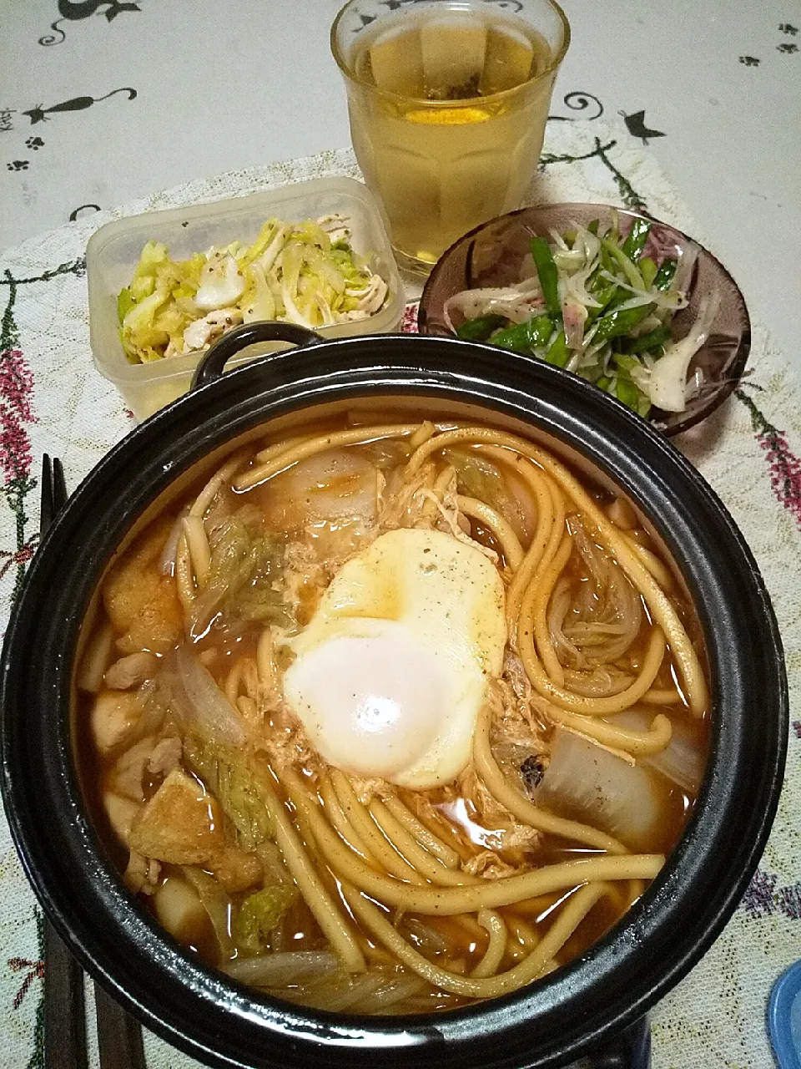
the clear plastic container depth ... 0.39 metres
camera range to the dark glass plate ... 0.35 metres
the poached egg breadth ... 0.06 metres
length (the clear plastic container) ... 0.11 metres
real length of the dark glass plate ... 0.10 metres
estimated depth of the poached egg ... 0.26 metres
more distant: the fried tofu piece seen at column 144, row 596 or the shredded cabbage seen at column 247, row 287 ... the shredded cabbage
